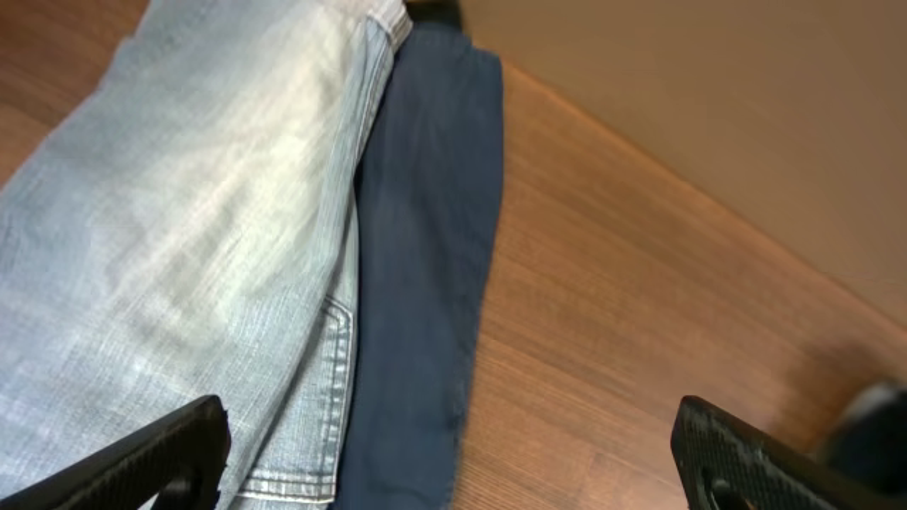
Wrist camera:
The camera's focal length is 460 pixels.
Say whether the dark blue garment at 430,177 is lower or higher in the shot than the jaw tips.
higher

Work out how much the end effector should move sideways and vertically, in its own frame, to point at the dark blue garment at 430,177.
left: 1.8 cm, down: 2.6 cm

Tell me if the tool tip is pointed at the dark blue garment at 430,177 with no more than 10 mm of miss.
no

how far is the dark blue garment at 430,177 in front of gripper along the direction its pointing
26.0 cm

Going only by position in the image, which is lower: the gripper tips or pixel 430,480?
pixel 430,480

